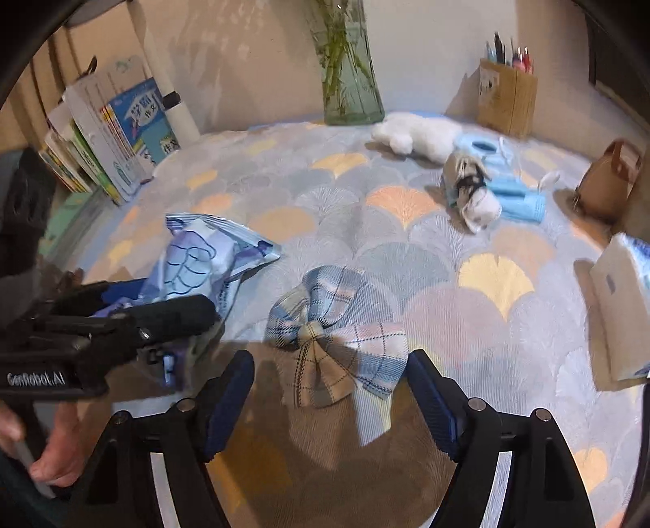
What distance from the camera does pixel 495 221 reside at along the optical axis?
162 millimetres

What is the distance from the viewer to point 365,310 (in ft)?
0.456

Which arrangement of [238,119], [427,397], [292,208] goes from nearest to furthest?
[427,397]
[292,208]
[238,119]

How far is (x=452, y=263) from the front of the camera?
0.147m

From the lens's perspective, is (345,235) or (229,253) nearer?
(229,253)

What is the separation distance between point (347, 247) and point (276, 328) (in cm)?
7.4

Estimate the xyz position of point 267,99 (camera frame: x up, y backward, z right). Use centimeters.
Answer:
(34.8, -36.6, -11.1)

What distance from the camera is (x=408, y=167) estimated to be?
0.706 feet

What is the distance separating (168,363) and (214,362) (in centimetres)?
2.9

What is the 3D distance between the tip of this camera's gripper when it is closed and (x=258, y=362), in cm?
4.0

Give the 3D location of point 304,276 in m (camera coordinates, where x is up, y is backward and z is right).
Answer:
(0.006, -0.160, -0.015)

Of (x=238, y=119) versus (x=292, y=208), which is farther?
(x=238, y=119)

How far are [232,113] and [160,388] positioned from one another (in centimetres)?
50.1

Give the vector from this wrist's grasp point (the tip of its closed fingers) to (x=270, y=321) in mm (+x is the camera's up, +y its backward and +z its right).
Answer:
(17, -7, -33)

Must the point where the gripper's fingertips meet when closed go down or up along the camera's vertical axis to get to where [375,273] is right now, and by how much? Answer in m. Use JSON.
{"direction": "up", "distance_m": 0.044}

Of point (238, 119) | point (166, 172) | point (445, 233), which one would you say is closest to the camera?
point (445, 233)

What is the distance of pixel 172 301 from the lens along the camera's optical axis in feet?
0.315

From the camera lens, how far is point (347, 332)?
0.121m

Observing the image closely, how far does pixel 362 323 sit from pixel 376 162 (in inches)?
7.01

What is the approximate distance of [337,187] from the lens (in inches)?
8.33

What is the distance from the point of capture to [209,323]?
0.109m

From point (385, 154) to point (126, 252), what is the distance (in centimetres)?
31.9

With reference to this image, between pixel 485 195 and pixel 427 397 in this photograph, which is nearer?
pixel 427 397

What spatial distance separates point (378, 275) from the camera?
15.2 centimetres

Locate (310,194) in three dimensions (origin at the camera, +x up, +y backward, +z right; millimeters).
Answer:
(81, -213, -14)

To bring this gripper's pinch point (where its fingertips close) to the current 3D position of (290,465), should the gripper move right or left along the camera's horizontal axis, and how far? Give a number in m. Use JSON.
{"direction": "left", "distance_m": 0.019}

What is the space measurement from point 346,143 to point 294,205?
0.129 m
